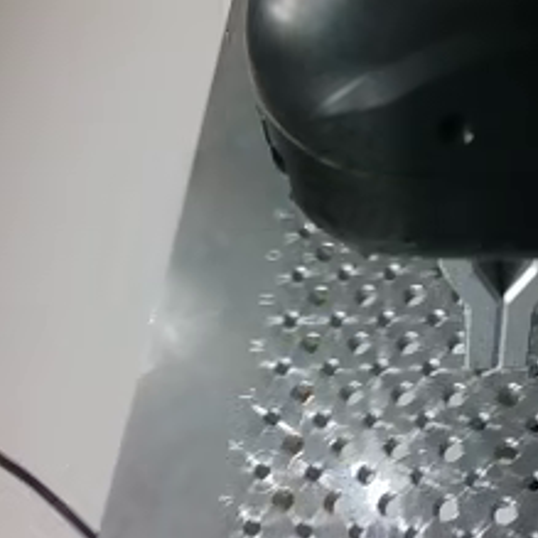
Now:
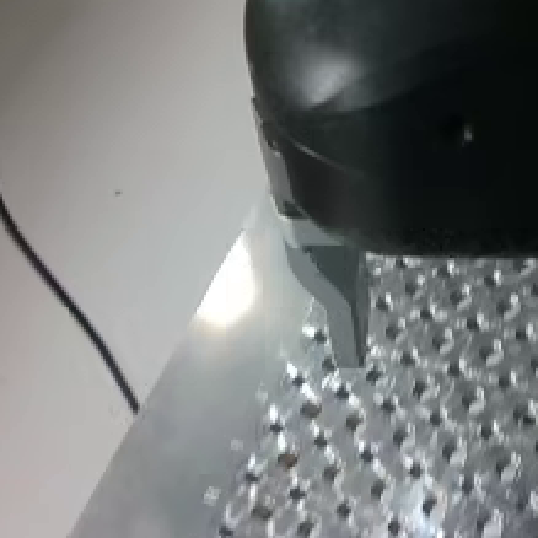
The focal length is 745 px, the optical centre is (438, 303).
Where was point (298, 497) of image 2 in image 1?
[306, 535]
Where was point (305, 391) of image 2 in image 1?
[281, 427]
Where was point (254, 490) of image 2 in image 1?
[258, 536]
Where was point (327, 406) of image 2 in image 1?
[309, 437]
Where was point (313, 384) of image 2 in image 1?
[287, 417]
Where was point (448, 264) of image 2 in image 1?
[391, 261]
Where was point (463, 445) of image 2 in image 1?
[455, 444]
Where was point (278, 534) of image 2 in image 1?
out of view
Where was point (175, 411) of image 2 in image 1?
[149, 479]
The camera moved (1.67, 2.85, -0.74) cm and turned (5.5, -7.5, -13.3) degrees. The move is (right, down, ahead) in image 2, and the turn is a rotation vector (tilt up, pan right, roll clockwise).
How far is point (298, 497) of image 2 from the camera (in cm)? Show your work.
In image 1: (306, 535)
Lens distortion: small
With the camera's turn undone = (306, 535) rotated by (-5.5, 7.5, 13.3) degrees = (343, 584)
Shift in y = 584 - 497 = 87 px
Pixels from centre = 584 - 303 = 281 px
Depth = (focal length · move down - pixels from centre · move ahead) / shift = (745 · 2.85 - 281 · (-0.74)) / 87 = (2123.25 - (-207.94)) / 87 = 2331.19 / 87 = 26.8 cm
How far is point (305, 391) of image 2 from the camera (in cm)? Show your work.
In image 1: (281, 427)
Lens distortion: small
With the camera's turn undone = (281, 427) rotated by (-5.5, 7.5, 13.3) degrees = (346, 469)
Shift in y = 469 - 391 = 78 px
Pixels from centre = 469 - 303 = 166 px
Depth = (focal length · move down - pixels from centre · move ahead) / shift = (745 · 2.85 - 166 · (-0.74)) / 78 = (2123.25 - (-122.84)) / 78 = 2246.09 / 78 = 28.8 cm
